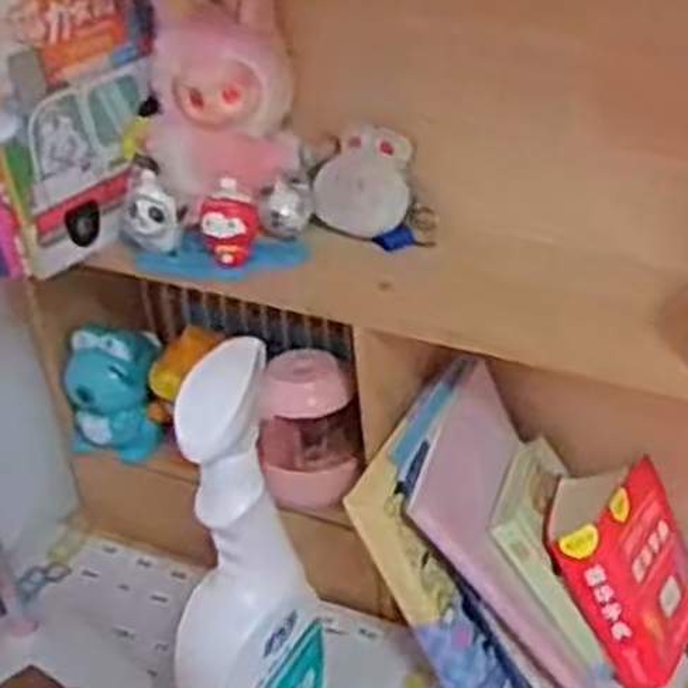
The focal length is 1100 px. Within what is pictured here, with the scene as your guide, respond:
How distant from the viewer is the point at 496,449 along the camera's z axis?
0.765m

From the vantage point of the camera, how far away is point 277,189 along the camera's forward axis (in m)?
0.762

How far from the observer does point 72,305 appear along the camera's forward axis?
33.06 inches

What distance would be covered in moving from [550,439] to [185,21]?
1.222 feet

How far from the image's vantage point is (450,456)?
2.344 ft

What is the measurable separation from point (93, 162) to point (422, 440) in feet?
0.909

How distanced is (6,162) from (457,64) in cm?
28.2

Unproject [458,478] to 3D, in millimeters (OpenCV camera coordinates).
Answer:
(76, 89, 715)

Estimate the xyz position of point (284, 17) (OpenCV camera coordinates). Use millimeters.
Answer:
(-35, -209, 764)

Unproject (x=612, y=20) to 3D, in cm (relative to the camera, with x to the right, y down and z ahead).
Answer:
(16.4, -19.4, 67.8)

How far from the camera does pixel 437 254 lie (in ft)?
2.391

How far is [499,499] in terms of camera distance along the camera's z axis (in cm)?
73.9

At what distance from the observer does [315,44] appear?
2.523ft

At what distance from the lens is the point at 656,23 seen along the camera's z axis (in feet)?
2.185

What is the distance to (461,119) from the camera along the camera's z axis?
0.739 metres

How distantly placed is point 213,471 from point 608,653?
0.302 meters
